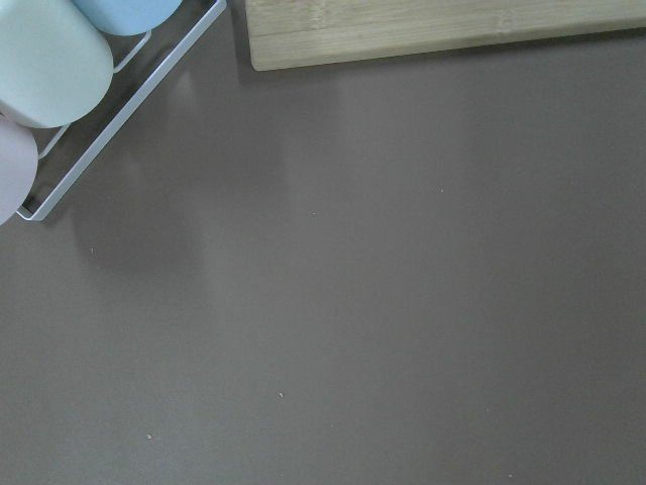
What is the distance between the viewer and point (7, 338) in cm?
37.7

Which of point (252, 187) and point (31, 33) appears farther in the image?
point (252, 187)

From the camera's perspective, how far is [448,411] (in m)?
0.368

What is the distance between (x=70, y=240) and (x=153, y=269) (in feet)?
0.232

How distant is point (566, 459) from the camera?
367 mm

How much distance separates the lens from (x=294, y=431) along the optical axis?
372 millimetres

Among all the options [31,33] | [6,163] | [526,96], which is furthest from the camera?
[526,96]

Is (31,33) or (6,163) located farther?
(6,163)

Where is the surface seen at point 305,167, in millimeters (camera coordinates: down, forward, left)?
(-61, 366, 14)

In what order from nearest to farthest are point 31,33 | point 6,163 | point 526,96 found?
1. point 31,33
2. point 6,163
3. point 526,96

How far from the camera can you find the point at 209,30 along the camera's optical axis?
0.365 metres

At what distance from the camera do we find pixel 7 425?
378 millimetres

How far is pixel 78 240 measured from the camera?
1.223ft

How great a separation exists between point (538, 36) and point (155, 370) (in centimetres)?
39.0

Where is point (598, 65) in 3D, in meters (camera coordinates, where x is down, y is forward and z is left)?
(-0.138, 0.358, -0.210)

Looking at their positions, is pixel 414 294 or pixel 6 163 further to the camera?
pixel 414 294

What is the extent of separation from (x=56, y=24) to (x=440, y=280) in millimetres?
297

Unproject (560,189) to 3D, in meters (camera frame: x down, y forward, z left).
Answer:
(-0.043, 0.361, -0.183)

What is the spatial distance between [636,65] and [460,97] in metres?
0.136

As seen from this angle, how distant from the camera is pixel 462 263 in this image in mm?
365

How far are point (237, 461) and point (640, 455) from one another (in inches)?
12.49

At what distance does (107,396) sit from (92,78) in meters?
0.244

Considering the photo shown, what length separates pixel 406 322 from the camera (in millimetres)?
367
